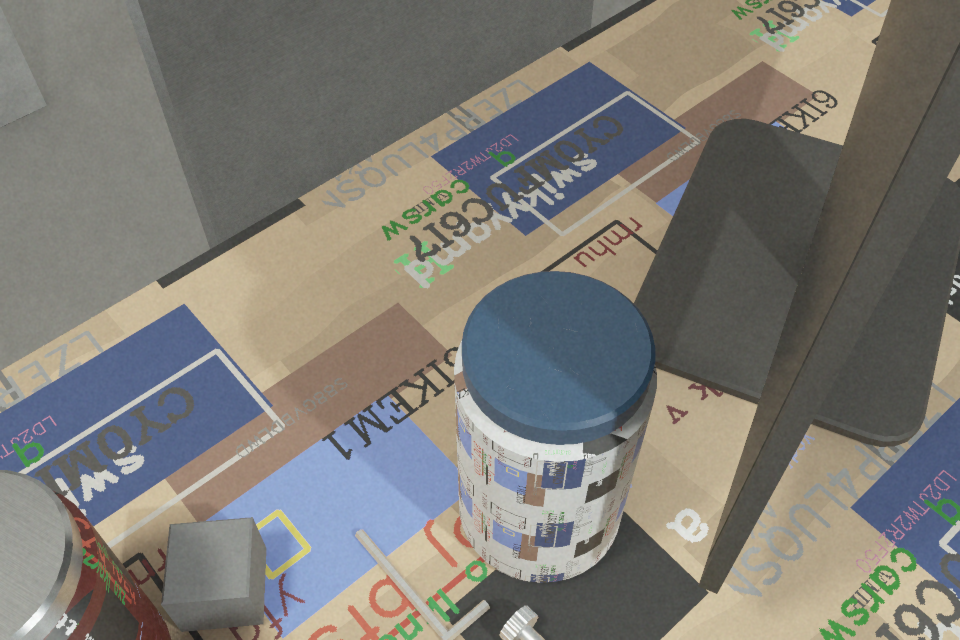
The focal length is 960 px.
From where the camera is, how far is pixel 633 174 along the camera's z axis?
0.64 metres

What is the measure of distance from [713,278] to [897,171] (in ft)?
1.20

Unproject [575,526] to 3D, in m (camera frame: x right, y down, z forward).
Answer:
(0.042, 0.090, 0.420)

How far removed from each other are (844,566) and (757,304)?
0.521ft

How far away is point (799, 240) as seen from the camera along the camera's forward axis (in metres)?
0.59

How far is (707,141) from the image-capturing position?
64.9 cm

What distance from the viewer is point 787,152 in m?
0.64

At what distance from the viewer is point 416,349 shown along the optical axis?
558 millimetres

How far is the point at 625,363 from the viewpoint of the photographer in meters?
0.37

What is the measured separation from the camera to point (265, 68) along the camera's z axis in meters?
1.42

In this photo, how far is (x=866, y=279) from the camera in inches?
9.03

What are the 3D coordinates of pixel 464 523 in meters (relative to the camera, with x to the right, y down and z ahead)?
(-0.008, 0.101, 0.475)

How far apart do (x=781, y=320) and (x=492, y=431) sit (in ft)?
0.84

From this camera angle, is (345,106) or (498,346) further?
(345,106)

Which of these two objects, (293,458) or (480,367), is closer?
(480,367)

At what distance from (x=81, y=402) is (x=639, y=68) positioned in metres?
0.45

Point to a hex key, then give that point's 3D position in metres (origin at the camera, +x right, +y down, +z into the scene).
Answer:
(416, 597), at (-0.031, 0.135, 0.466)

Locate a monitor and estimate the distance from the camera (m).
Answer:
(762, 246), 0.592 m

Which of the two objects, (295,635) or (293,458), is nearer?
(295,635)
